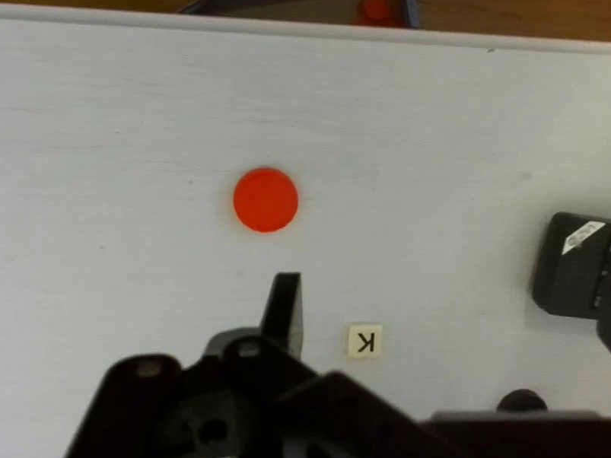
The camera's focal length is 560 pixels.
What depth does the camera see the spot at column 253, row 306 at? A rough figure will do.
30 cm, roughly.
How far from the camera would you say the spot at column 162, row 433 is? A rough figure will do.
10 cm.
What is the direct line distance between the spot at column 276, row 226 and the spot at column 162, row 433? A rough figure will do.
approx 19 cm
What is the depth value of the spot at column 74, row 116? A rough figure will do.
Depth: 27 cm.
What is the depth value of the spot at column 439, row 77? A rough figure will do.
The camera is 28 cm from the spot at column 439, row 77.
How far back from the lens is the spot at column 90, row 141? A rough figure will do.
Depth: 27 cm.
Could you estimate how far the spot at column 276, row 226 is from the camera? A rough figure will do.
29 cm.
